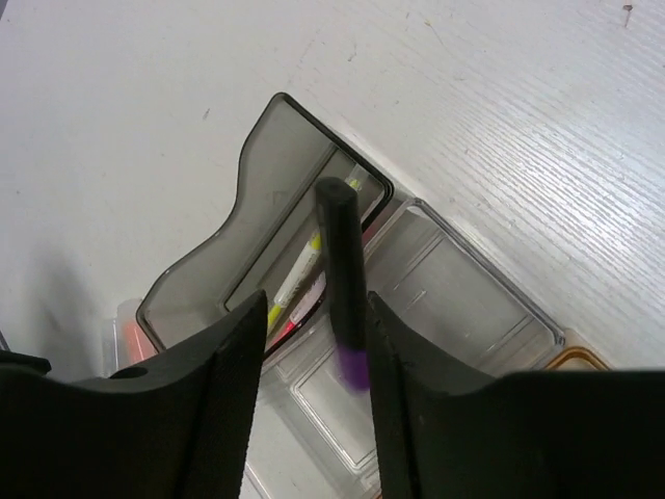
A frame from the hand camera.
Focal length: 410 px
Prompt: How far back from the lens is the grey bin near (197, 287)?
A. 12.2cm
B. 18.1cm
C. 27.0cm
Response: C

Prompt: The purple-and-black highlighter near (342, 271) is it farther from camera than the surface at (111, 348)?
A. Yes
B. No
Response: B

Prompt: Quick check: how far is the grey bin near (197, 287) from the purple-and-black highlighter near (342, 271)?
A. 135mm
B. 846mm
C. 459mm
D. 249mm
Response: A

